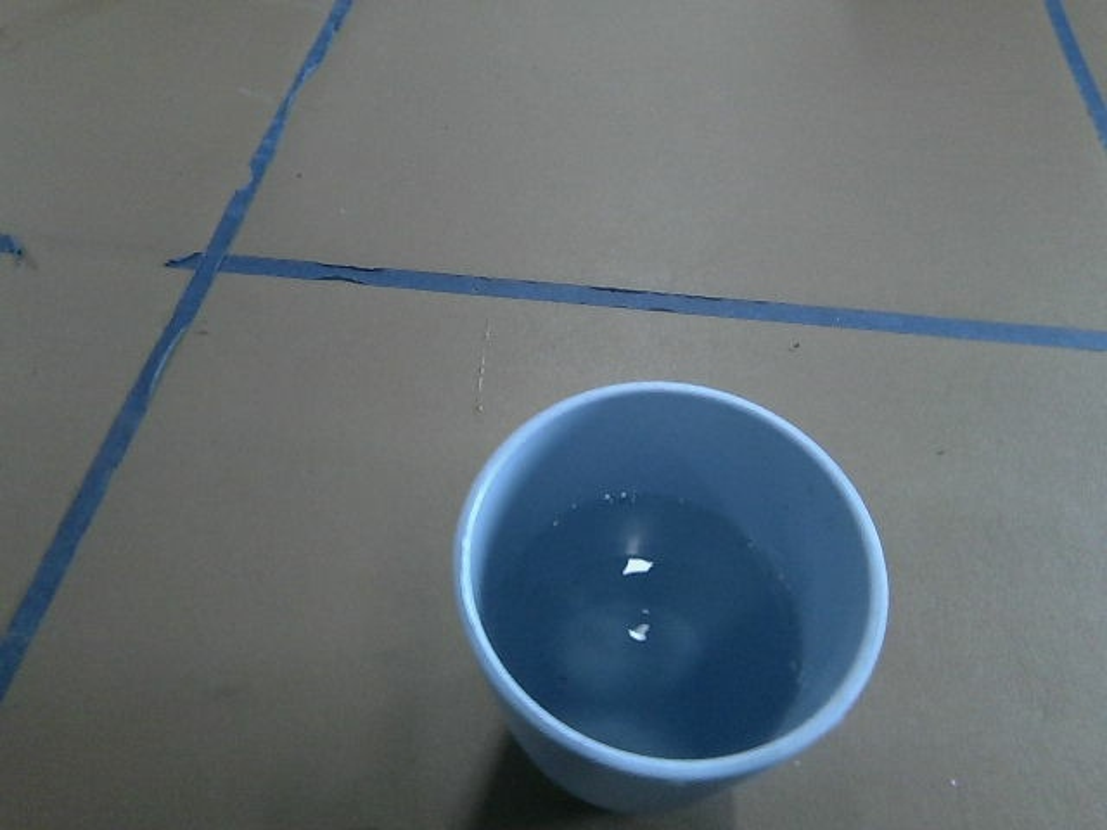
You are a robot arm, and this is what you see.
Q: From this photo, how wide is the cup?
1: 0.3 in
2: 0.6 in
3: 3.1 in
4: 1.4 in
A: 3
